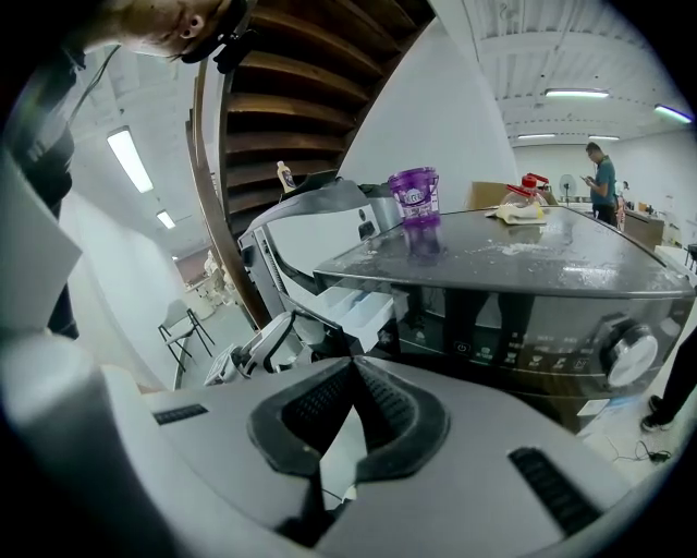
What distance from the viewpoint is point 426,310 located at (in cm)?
17.6

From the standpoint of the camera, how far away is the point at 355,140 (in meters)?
1.40

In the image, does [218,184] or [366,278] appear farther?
[218,184]

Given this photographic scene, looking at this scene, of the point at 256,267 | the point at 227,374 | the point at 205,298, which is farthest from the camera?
the point at 205,298

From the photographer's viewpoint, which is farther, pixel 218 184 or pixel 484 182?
pixel 218 184

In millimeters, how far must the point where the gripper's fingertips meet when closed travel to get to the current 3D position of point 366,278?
136

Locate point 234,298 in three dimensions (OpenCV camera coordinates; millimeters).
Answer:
(-1367, 241, 1685)

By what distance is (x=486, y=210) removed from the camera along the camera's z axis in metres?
0.43

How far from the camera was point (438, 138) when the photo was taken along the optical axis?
39.79 inches

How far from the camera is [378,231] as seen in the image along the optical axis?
0.81 metres

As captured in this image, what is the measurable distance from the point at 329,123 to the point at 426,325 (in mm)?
1685

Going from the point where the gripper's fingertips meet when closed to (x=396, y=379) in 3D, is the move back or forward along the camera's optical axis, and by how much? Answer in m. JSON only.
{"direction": "back", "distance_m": 0.038}

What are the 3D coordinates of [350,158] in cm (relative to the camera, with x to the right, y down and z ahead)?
(-2.1, -127.4, 155.0)

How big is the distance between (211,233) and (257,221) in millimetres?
934

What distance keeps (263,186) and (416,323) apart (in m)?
1.73

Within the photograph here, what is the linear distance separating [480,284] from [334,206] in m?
0.54

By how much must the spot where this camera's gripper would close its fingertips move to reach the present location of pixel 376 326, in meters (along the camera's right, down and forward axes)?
(0.036, 0.007, 0.089)

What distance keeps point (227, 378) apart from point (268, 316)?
1.57 metres

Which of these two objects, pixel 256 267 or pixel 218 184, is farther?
pixel 218 184

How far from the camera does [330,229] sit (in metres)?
0.56

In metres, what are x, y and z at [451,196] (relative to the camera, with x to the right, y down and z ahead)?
(0.837, -0.681, 1.192)

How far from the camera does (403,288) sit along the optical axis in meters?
0.19

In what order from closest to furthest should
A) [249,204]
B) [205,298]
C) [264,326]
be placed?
[249,204] < [264,326] < [205,298]

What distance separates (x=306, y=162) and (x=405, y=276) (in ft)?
5.83

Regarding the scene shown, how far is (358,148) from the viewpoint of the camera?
143.6 centimetres

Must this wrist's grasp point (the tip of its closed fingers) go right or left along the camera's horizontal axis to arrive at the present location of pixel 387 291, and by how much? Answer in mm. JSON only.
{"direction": "right", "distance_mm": 52}

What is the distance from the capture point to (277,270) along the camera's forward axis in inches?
26.62
